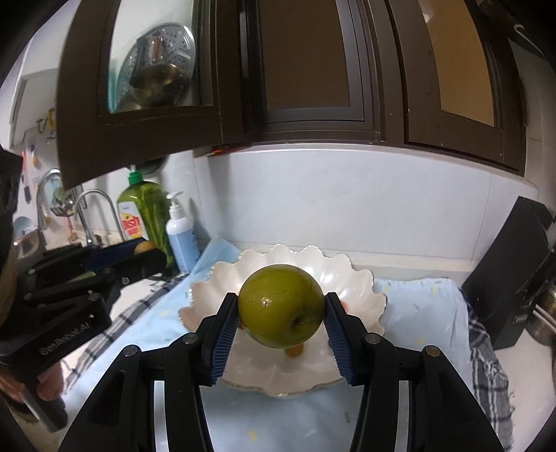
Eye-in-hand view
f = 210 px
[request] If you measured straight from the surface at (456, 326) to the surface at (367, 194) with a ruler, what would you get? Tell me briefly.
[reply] Roughly 27.3 cm in a straight line.
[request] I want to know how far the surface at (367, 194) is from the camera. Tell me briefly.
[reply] Maybe 33.6 cm.
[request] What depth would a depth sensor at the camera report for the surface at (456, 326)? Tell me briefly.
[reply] The surface at (456, 326) sits about 23.8 cm away.
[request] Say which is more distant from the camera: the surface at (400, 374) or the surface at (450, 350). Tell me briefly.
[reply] That's the surface at (450, 350).
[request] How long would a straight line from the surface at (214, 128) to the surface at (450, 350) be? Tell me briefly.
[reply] Close to 52.3 cm.
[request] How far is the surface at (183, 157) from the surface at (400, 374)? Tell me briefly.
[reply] Around 47.8 cm, point to point.
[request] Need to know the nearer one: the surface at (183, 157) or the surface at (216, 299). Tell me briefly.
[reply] The surface at (216, 299) is closer.
